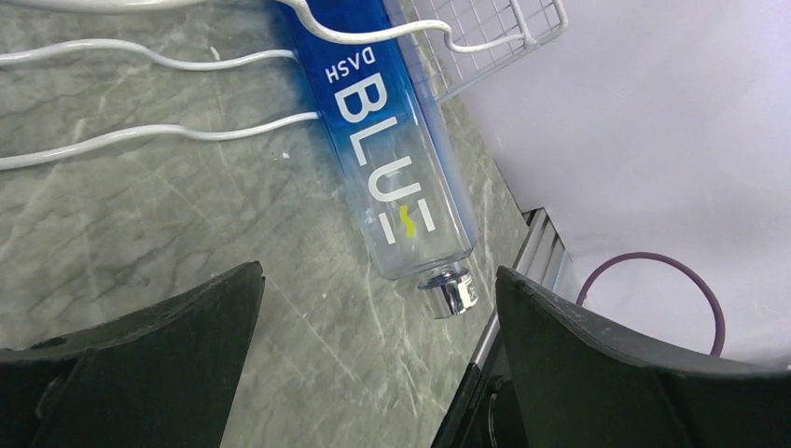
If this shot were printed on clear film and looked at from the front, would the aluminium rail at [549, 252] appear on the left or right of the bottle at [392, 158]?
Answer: Right.
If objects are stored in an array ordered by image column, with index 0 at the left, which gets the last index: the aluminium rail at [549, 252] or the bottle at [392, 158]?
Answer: The aluminium rail.
